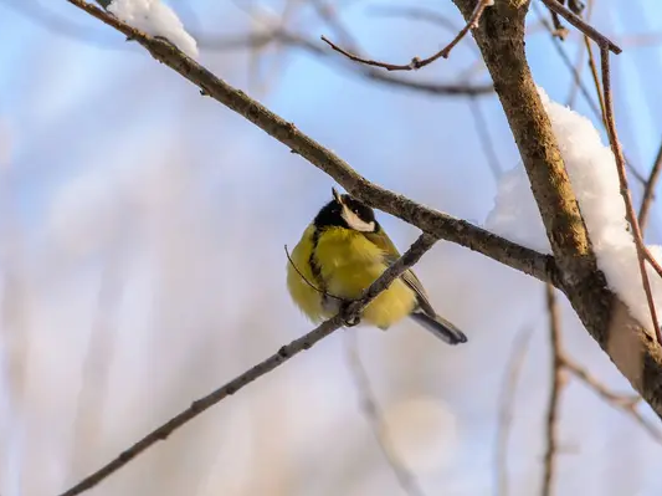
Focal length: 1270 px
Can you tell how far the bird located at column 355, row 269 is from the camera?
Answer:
approx. 68.0 cm
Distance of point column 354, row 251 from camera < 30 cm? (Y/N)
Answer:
N
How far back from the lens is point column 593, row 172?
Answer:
approx. 41.6 cm
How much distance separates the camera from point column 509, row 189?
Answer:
approx. 43.5 cm
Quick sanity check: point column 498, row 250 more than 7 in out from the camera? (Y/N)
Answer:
Y
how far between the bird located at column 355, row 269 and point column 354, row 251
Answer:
approx. 1.4 cm
